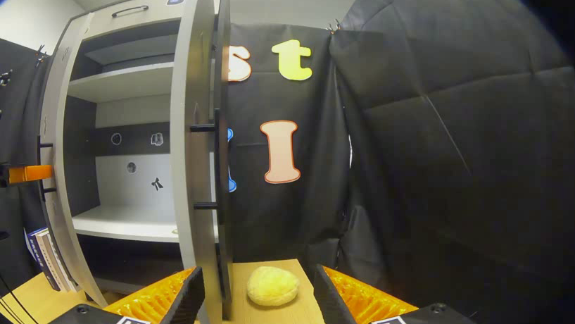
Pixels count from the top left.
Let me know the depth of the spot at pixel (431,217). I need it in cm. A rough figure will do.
Approximately 48 cm.

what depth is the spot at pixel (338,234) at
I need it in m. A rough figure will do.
Approximately 0.98 m.

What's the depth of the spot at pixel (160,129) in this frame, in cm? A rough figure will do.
Approximately 63 cm.

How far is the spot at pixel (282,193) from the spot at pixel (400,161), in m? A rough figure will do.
Approximately 0.54 m.

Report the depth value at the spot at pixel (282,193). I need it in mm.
Approximately 977 mm.

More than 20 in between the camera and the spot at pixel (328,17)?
Yes.

